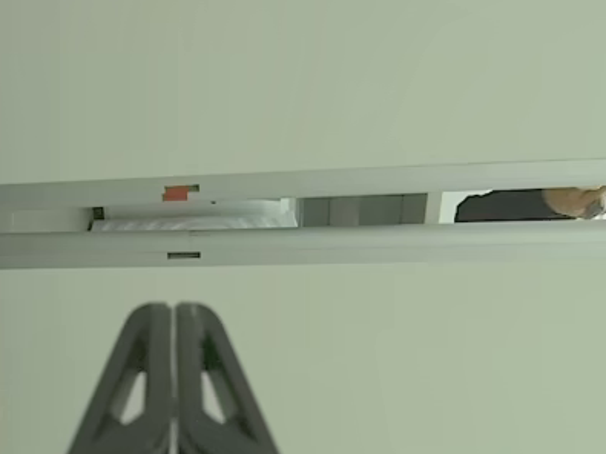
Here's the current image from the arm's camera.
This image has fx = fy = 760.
sensor-to-point at (x=102, y=31) distance = 66.7 cm
Euclidean distance the point at (x=126, y=34) to the point at (x=105, y=304) = 29.2 cm
depth order the point at (x=126, y=34) vs the point at (x=105, y=304) - farther = the point at (x=105, y=304)
